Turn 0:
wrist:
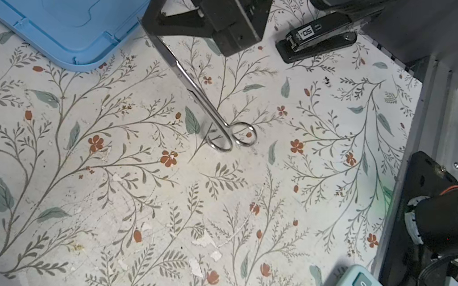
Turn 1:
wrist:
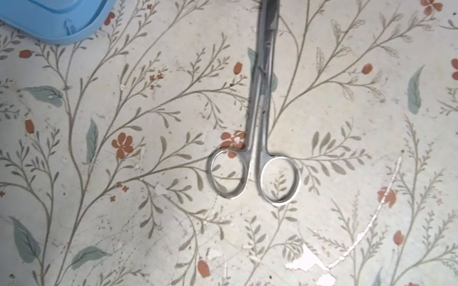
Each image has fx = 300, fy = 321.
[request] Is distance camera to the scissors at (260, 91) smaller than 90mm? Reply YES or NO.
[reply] NO
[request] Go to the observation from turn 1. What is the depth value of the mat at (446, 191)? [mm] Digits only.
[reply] 221
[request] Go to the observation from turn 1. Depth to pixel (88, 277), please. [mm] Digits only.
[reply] 189
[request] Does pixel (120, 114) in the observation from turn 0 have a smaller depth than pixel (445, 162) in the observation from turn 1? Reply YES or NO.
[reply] NO
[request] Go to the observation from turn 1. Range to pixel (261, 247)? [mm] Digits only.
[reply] 204
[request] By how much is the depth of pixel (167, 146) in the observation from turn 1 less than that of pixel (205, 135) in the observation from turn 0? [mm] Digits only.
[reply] 135
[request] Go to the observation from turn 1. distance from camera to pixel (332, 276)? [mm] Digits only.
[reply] 208
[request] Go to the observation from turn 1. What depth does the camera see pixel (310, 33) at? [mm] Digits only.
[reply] 220
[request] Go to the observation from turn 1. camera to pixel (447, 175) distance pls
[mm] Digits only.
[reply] 222
